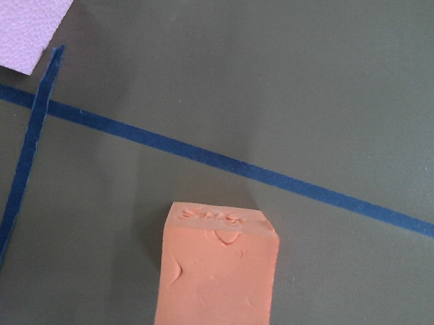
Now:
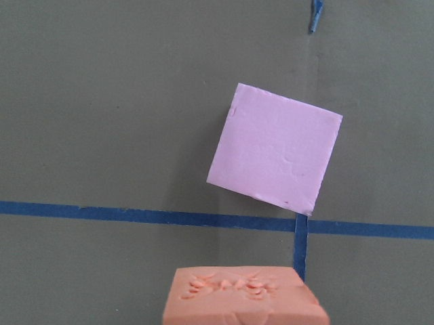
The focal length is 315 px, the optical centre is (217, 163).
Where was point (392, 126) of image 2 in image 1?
[168, 20]
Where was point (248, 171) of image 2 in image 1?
out of view
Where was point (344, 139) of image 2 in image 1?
[110, 19]
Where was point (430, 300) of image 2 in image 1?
[162, 218]
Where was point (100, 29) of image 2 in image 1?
out of view
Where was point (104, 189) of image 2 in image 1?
out of view
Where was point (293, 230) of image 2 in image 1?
[29, 106]
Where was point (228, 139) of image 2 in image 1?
out of view
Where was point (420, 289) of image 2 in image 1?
[155, 204]
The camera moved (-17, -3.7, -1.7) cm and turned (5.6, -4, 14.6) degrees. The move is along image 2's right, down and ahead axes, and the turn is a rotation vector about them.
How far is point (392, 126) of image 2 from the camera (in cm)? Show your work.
Match in image 1: (168, 20)
Lens distortion: small
With the camera's turn undone = (168, 20) rotated by (-5.6, 4, -14.6) degrees = (163, 70)
Shift in x = 163 - 392 = -229 px
Pixels from centre = 163 - 217 = -54 px
Depth = (focal length * move right - pixels from centre * move ahead) / shift = (315 * (-17) - (-54) * (-1.7)) / (-229) = (-5355 - 91.8) / (-229) = -5446.8 / (-229) = 23.8 cm
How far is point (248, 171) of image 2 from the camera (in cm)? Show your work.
Match in image 1: out of view, so can't triangulate
Estimated depth ≈ 17.6 cm
